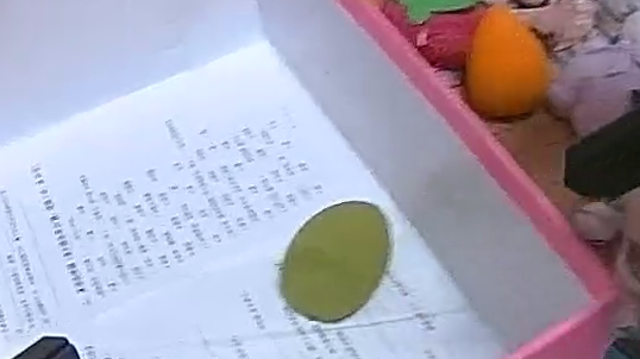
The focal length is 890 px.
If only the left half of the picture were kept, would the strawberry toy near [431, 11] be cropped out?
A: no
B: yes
B
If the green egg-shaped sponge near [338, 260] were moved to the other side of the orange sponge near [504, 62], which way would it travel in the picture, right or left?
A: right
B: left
A
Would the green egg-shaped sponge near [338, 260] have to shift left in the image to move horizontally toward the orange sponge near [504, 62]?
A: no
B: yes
A
